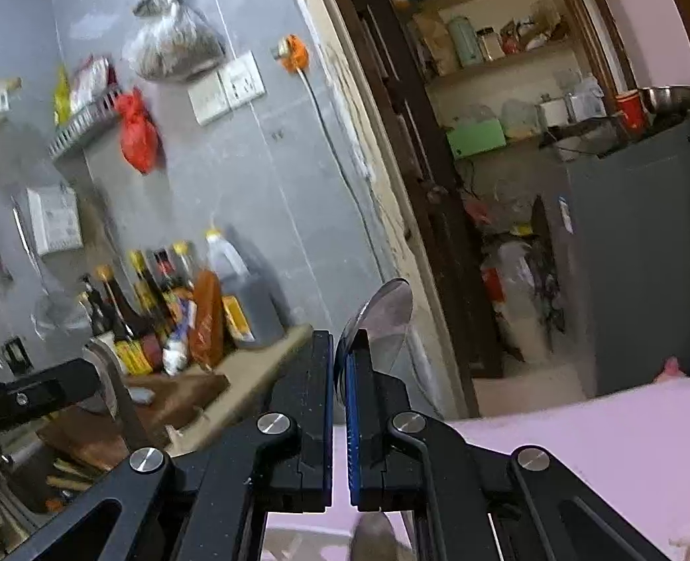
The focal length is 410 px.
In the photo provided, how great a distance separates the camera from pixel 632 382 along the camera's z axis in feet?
3.243

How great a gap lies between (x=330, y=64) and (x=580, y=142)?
1.275 m

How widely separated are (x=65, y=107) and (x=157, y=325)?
588mm

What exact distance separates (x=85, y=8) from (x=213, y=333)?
0.943 meters

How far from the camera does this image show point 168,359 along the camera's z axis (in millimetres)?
781

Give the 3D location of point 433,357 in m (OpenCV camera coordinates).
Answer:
(0.173, 0.152, 0.783)

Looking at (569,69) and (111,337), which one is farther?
(569,69)

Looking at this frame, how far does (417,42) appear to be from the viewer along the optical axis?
1.643 metres

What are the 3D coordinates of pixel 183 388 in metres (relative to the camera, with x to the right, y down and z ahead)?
(-0.272, 0.191, 0.644)

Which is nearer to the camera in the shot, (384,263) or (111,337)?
(384,263)

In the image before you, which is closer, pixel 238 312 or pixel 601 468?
pixel 601 468

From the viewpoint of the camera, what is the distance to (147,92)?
2.528 ft

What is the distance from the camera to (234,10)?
0.634 meters

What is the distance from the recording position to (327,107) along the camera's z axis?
658 mm

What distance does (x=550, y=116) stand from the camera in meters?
1.534

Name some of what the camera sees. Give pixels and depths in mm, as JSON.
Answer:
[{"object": "spoon", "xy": [384, 314], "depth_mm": 131}]

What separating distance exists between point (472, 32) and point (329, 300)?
5.076 feet

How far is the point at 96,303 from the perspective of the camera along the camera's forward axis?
0.817 metres
